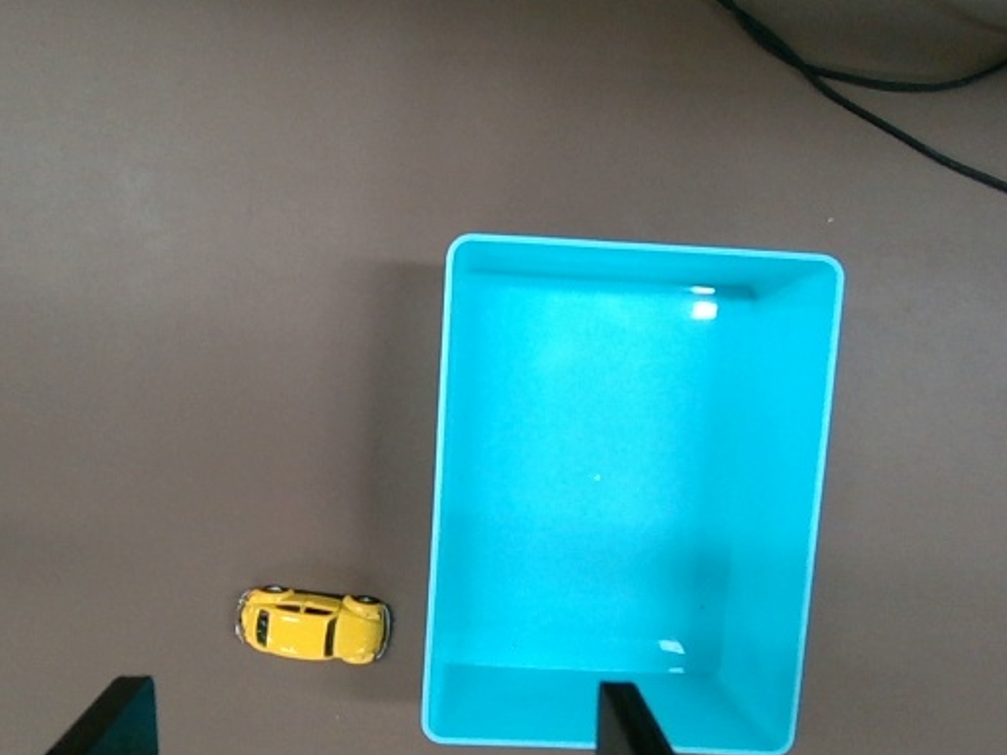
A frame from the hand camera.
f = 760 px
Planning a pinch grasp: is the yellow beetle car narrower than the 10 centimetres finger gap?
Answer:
yep
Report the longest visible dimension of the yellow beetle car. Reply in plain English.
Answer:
Around 11.4 centimetres, longest side.
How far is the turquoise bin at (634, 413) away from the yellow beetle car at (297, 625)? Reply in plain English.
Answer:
My estimate is 29.2 centimetres.
